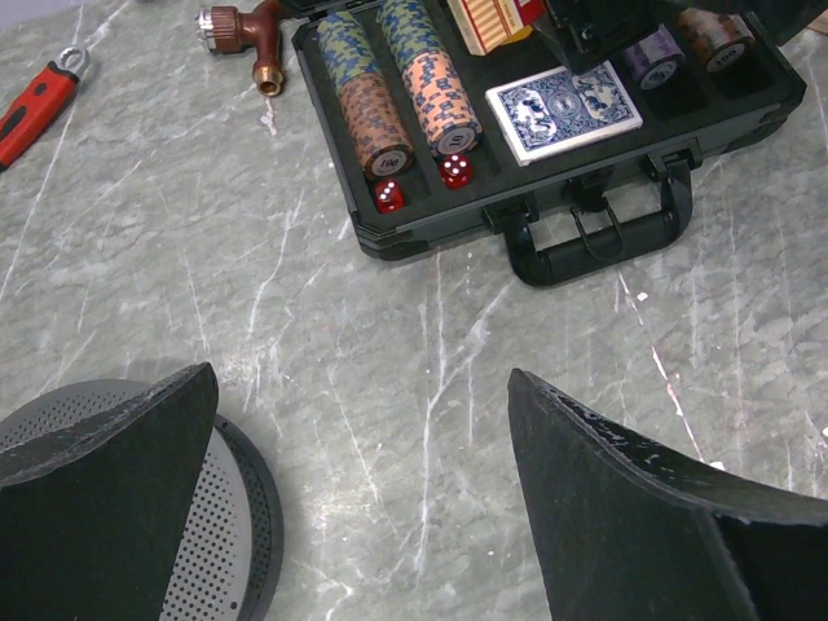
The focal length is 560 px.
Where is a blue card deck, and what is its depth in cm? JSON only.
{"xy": [560, 110], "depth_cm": 39.2}
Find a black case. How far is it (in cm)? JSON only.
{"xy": [709, 113], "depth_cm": 38.8}
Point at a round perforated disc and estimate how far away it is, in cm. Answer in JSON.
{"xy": [207, 588], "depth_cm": 30.2}
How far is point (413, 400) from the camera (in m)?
0.394
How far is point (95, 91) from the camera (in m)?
0.519
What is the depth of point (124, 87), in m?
0.517
